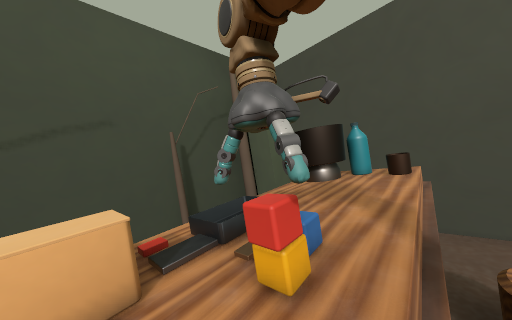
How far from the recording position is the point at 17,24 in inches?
61.84

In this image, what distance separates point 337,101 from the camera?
100.13 inches

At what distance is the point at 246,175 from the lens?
8.992 feet

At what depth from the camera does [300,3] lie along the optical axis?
204 mm

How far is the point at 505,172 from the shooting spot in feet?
5.465

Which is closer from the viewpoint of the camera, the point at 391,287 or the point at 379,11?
the point at 391,287

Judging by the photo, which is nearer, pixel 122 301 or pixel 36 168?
pixel 122 301

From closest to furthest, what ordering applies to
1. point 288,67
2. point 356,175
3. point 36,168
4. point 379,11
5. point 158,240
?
point 158,240
point 356,175
point 36,168
point 379,11
point 288,67

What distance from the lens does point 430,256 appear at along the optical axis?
0.383 meters

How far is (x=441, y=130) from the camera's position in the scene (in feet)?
6.250

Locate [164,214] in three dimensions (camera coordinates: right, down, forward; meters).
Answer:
(-1.122, 0.668, 2.261)

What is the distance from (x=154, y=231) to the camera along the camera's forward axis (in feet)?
7.092

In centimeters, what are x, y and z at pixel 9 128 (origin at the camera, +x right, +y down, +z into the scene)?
(-198.2, -25.3, 148.3)

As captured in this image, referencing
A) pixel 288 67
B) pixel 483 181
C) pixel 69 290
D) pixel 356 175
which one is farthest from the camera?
pixel 288 67

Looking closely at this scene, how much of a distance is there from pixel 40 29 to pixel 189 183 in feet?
6.627

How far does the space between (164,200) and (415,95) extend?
311.9cm

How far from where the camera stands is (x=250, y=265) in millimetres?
315

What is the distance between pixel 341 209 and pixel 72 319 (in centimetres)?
54.3

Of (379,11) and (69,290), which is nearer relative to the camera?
(69,290)

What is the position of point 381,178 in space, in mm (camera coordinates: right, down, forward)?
(555, 82, 815)

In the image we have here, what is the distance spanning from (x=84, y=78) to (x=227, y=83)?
1.925m

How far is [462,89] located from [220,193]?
302.9cm

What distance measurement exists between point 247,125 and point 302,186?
742mm
